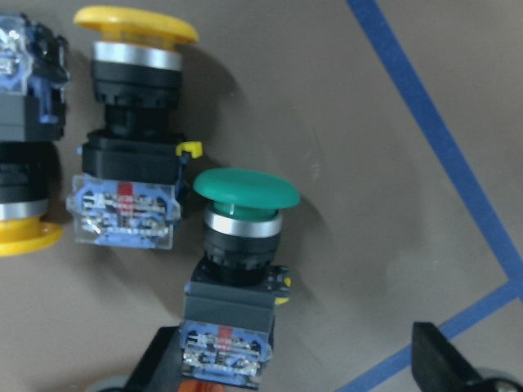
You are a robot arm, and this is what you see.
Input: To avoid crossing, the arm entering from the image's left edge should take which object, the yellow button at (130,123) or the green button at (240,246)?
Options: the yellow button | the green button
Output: the yellow button
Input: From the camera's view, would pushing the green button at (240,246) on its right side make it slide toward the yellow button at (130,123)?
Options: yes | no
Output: yes
